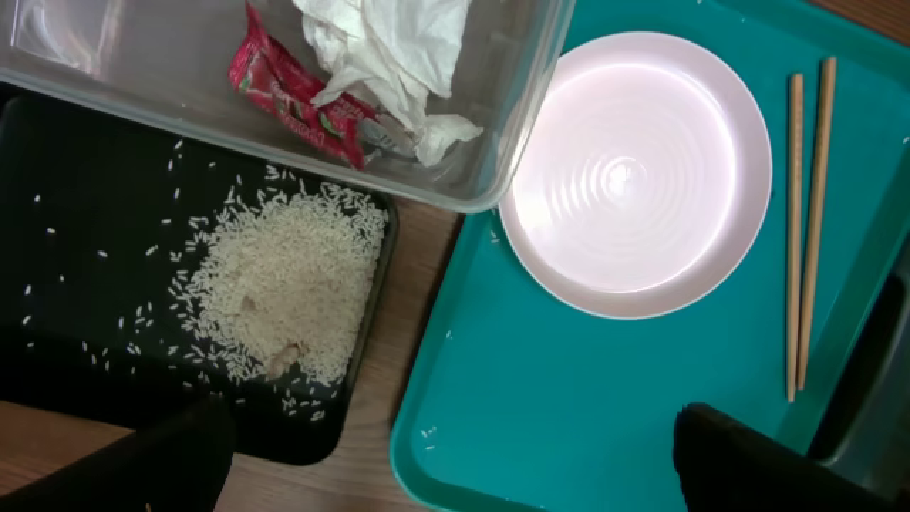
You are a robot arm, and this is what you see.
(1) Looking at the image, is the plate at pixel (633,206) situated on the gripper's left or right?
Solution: right
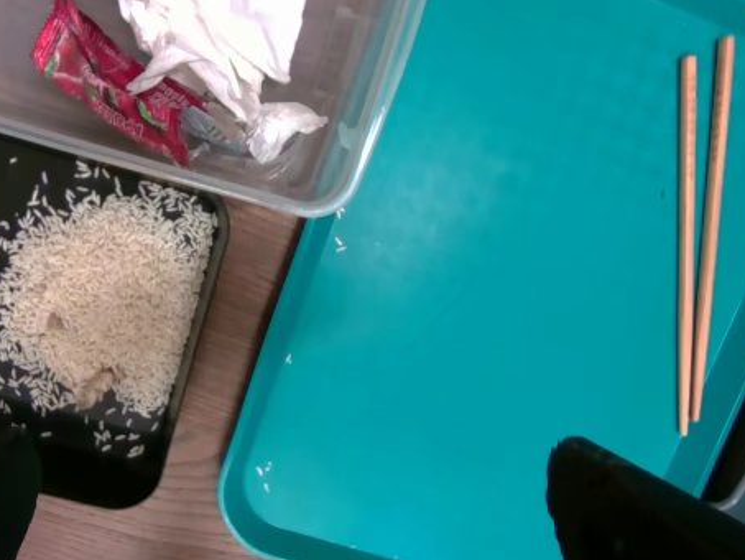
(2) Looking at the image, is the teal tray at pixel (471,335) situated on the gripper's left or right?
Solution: right
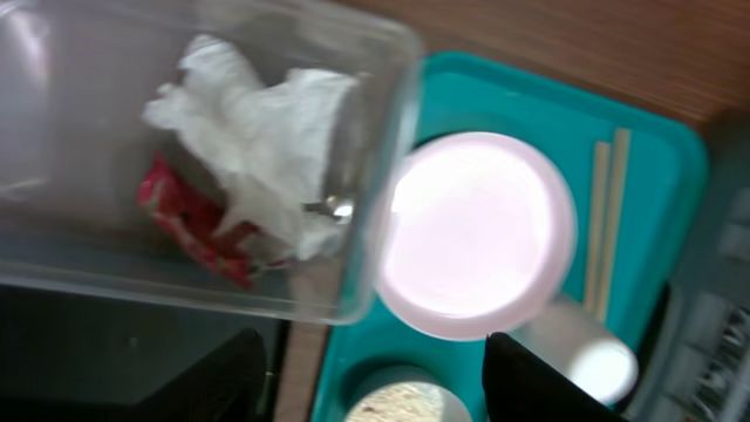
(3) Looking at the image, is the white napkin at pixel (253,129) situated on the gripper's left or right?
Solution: left
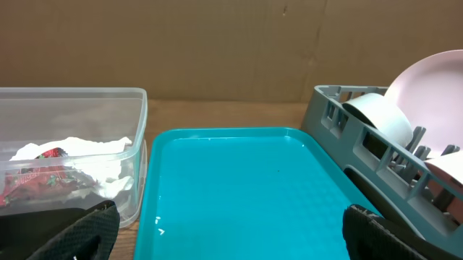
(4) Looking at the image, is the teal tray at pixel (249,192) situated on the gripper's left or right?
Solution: right
